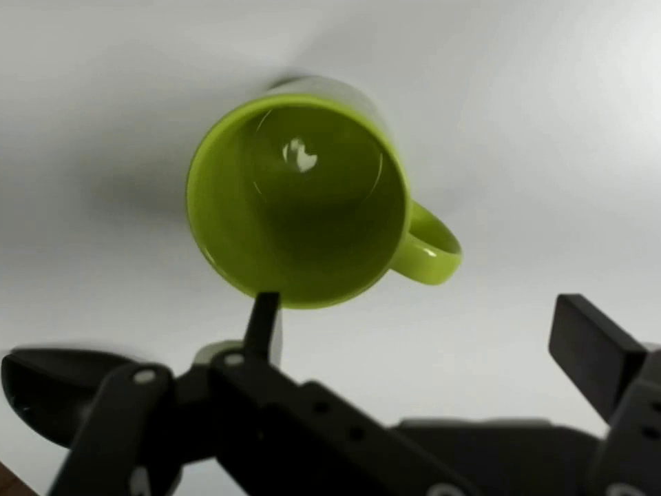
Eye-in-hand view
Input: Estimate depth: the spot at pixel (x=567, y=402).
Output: 33.0 cm
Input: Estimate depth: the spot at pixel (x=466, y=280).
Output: 30.1 cm
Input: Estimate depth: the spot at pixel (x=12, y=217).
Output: 30.5 cm
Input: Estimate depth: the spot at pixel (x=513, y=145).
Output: 26.8 cm
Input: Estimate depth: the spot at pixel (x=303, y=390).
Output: 9.7 cm
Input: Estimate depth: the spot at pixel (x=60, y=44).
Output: 26.4 cm
